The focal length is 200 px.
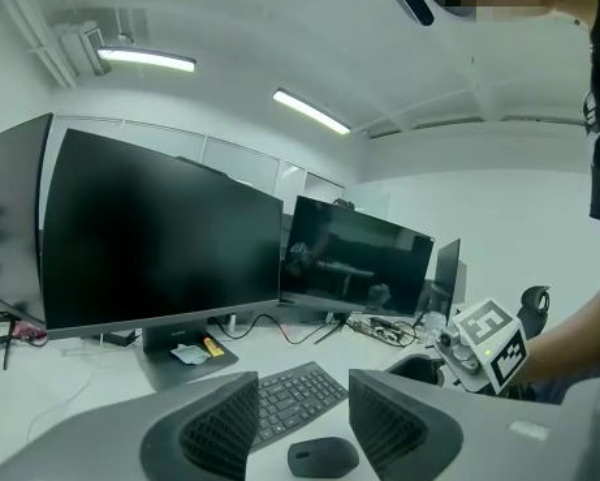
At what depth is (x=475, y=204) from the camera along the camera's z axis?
2.15 m

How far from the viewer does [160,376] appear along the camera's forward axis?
29.2 centimetres

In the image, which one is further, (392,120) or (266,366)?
(392,120)

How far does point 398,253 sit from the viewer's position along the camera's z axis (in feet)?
2.37

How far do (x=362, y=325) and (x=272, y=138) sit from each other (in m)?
3.24

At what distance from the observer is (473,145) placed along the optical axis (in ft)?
7.51

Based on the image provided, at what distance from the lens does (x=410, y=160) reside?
3149 millimetres

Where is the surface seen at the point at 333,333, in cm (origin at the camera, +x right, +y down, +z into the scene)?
(13.3, 36.0, 70.4)

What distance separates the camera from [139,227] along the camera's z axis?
0.962 ft

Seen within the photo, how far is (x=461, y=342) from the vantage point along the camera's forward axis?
17.5cm

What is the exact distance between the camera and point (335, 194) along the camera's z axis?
12.871 feet

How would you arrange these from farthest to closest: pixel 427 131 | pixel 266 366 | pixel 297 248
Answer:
pixel 427 131, pixel 297 248, pixel 266 366

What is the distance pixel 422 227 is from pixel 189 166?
10.364 ft

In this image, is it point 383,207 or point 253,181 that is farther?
point 383,207

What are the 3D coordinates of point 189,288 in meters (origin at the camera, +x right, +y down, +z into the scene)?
(-0.226, 0.092, 0.363)

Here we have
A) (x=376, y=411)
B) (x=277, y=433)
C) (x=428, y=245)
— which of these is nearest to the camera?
(x=376, y=411)

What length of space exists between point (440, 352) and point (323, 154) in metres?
3.93

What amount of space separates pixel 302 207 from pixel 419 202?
117.28 inches

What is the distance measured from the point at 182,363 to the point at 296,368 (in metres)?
0.27

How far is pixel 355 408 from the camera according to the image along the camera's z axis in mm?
83

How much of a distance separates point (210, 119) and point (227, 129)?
0.975ft

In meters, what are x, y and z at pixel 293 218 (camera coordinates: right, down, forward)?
(-0.020, -0.069, 0.616)

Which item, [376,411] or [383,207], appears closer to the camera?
[376,411]
